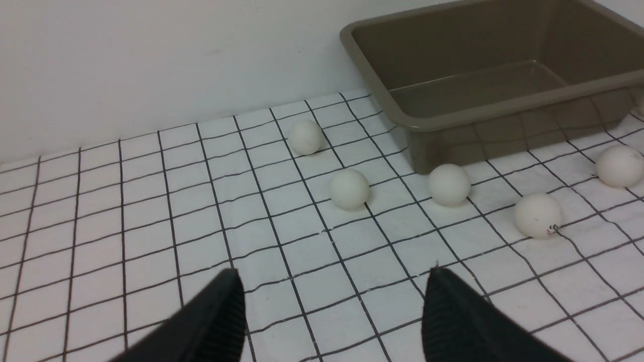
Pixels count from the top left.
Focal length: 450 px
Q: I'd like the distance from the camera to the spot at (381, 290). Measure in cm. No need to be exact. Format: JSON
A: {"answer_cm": 39}
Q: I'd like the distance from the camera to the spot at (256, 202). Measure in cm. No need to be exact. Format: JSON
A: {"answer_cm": 48}
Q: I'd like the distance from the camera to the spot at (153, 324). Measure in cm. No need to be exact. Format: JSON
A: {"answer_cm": 38}
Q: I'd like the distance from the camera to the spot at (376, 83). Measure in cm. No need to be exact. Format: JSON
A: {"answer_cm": 46}
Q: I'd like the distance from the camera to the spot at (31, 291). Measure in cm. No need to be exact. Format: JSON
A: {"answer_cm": 42}
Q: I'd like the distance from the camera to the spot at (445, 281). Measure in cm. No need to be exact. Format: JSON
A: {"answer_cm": 10}
